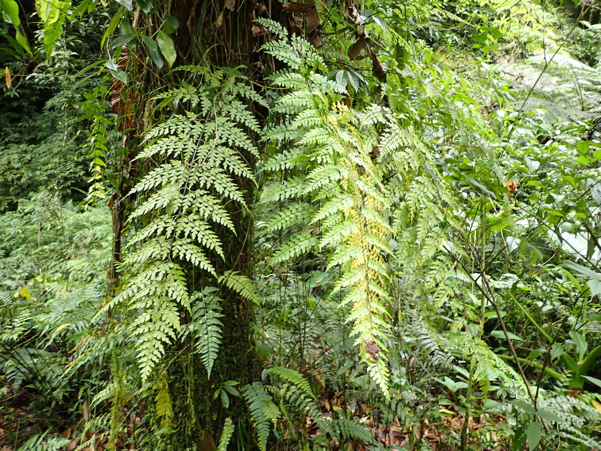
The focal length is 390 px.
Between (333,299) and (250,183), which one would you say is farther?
(333,299)

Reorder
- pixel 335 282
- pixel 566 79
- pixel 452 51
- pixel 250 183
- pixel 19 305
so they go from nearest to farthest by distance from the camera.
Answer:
pixel 335 282 < pixel 250 183 < pixel 452 51 < pixel 19 305 < pixel 566 79

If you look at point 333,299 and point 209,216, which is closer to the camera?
point 209,216

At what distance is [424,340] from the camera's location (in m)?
2.07

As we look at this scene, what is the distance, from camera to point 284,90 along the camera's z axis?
49.5 inches

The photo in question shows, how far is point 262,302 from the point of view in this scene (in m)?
1.70

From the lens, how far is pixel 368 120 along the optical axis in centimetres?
118

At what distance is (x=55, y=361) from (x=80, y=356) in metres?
1.53

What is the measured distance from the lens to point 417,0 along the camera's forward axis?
1755mm

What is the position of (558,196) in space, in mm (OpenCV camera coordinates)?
(1092, -122, 1653)

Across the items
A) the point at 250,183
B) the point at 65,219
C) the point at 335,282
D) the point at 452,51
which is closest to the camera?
the point at 335,282

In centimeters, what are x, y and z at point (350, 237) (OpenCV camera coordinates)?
(12, 3, 95)

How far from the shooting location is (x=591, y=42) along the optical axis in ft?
18.2

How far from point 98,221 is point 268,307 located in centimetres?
328

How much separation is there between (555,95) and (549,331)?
1974mm

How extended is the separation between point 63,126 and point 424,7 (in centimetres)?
524

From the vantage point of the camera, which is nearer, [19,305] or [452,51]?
[452,51]

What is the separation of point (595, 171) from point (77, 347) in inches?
106

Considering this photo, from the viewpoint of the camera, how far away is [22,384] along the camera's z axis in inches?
106

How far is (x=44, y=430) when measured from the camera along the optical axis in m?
2.40

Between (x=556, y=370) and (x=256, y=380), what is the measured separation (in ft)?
6.31

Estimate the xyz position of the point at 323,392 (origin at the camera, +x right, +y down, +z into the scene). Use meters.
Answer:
(0.12, 0.88, 2.05)

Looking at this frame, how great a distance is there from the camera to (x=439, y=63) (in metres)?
1.95
